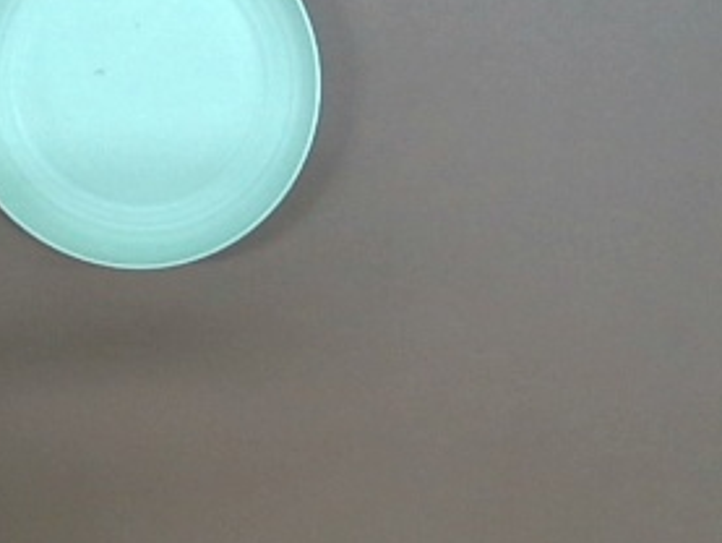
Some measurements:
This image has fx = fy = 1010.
Depth reading at point (x=308, y=97)? (in cm) Digits only.

61.2

How far away from the viewer does point (x=16, y=499) sit? (in cm) Digits only.

68.6

How far off is point (x=170, y=445) from whoever took this picture? (in cm) Digits only.

68.3

How far into the scene is point (x=595, y=369), counting from the camera? (in cm) Digits only.

69.1

distance from camera to point (x=420, y=499)? (in cm) Digits only.

70.8

Could you estimate how far point (x=186, y=304) is from the camera? (in cm) Digits only.

65.7

i need the depth for point (x=405, y=283)
(in cm) Digits only.

66.5

